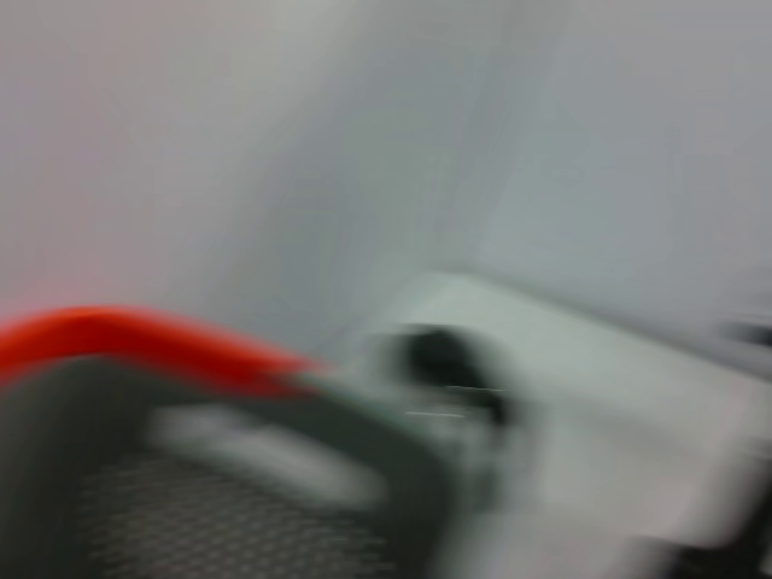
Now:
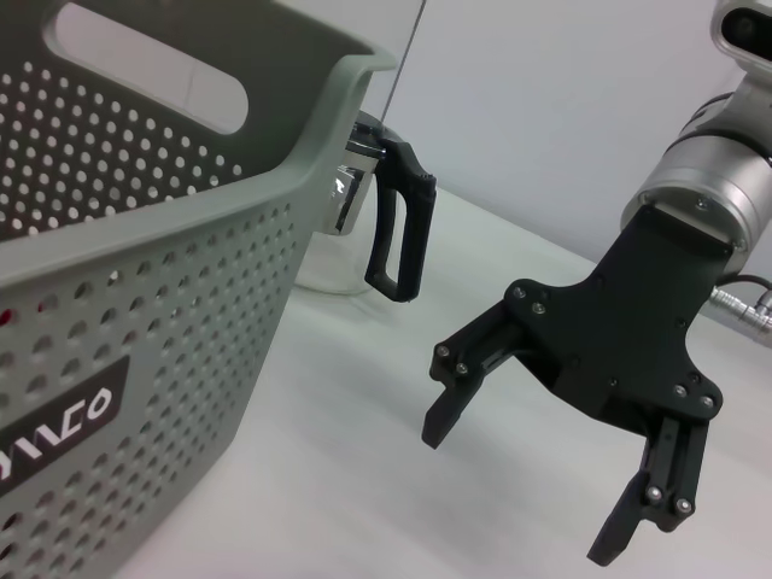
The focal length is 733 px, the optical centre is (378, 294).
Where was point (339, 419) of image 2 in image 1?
out of view
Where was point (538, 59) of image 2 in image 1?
[660, 169]
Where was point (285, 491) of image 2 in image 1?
out of view
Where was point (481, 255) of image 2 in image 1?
[631, 392]
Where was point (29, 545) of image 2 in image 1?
out of view
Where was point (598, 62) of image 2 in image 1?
[726, 166]
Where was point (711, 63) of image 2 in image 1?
out of view
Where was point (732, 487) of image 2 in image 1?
out of view
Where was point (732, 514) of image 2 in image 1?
out of view
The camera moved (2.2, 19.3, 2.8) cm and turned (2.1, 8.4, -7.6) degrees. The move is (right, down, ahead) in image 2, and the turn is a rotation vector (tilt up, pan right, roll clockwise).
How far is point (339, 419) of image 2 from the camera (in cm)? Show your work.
Same point in image 1: out of view, so can't triangulate
Depth ≈ 40.4 cm
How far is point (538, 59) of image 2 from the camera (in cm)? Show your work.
Same point in image 1: (660, 169)
Lens distortion: small
Corrected for the turn = (660, 169) rotated by (-2.1, -8.4, 7.6) degrees = (553, 231)
Disparity in y = 231 - 59 = 172 px
Pixels from centre = 231 - 294 = -63 px
Depth = (focal length * move down - pixels from centre * move ahead) / disparity = (733 * 19.3 - (-63) * 2.8) / 172 = (14146.9 - (-176.4)) / 172 = 14323.3 / 172 = 83.3 cm
